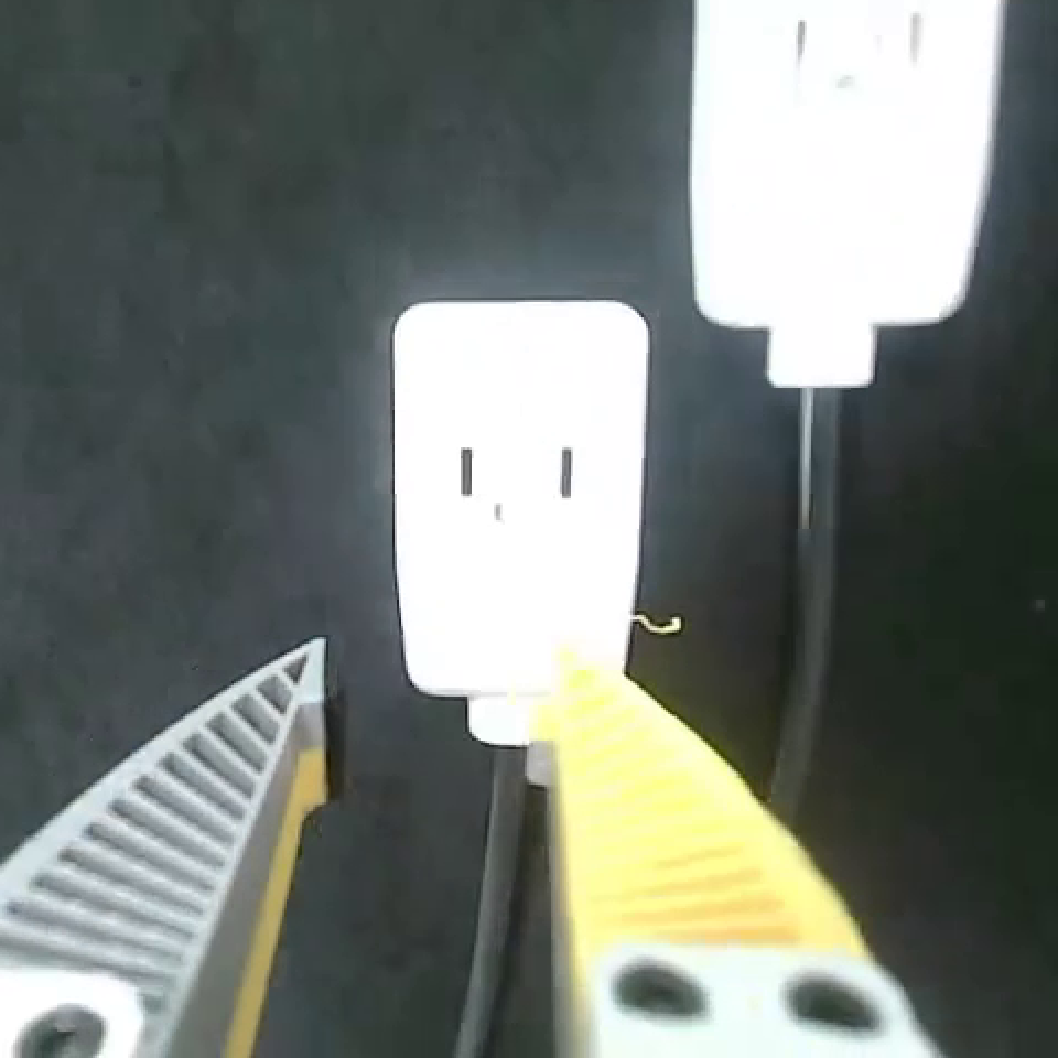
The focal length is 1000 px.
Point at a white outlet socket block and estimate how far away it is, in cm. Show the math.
Pixel: (521, 395)
Opposite edges: (521, 303), (521, 743)
Size in the image = 743 - 303 = 440 px
True size ≈ 5.5 cm
Distance from the camera = focal length * true size / size in the image = 1000 * 5.5 / 440 = 12.5 cm
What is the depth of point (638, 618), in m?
0.140
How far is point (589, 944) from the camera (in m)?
0.081
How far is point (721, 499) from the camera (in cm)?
13.8
